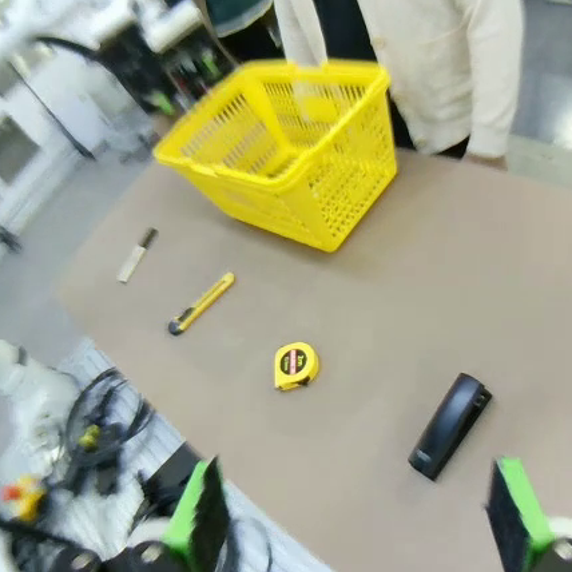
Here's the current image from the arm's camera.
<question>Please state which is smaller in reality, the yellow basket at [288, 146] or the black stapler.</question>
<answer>The black stapler</answer>
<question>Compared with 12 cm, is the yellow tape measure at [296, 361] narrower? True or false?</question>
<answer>True</answer>
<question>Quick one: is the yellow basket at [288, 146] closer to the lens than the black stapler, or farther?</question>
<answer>Farther</answer>
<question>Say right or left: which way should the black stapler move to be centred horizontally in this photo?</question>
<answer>Left</answer>
